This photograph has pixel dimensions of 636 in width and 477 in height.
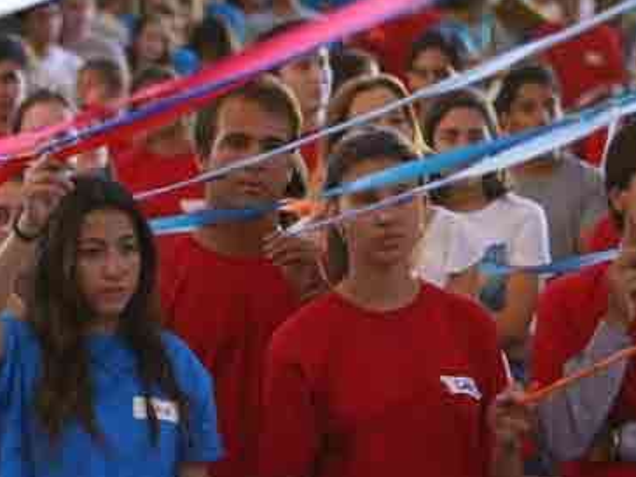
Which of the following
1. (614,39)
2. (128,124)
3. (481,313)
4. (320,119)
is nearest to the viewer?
(128,124)

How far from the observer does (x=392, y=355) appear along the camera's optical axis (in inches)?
341

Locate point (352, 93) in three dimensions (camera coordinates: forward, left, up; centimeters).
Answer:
(1271, -9, 40)

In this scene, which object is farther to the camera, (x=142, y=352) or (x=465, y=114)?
(x=465, y=114)

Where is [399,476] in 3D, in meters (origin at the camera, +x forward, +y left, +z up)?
(8.59, -0.15, -0.44)

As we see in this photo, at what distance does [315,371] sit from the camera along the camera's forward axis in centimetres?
863

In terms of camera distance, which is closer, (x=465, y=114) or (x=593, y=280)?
(x=593, y=280)

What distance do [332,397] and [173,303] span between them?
0.82m

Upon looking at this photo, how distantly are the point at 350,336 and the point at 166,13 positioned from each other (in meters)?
17.8

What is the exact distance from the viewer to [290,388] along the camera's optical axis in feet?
28.2

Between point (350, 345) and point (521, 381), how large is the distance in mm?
3366

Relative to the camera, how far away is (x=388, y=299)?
8773mm

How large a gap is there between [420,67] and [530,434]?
7.59 meters

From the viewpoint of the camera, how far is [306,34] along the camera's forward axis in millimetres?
7113

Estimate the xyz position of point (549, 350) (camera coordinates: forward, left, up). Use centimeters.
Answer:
(916, -46, -22)

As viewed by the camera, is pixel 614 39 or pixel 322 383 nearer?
pixel 322 383

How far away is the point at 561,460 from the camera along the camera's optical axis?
899 centimetres

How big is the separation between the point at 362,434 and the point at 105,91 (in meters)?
7.94

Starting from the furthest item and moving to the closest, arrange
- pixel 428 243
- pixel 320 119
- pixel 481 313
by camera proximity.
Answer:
pixel 320 119, pixel 428 243, pixel 481 313

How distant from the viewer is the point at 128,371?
8478 millimetres

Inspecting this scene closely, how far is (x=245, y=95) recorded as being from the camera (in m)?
9.81

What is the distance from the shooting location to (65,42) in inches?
961

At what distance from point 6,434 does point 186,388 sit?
1.13ft
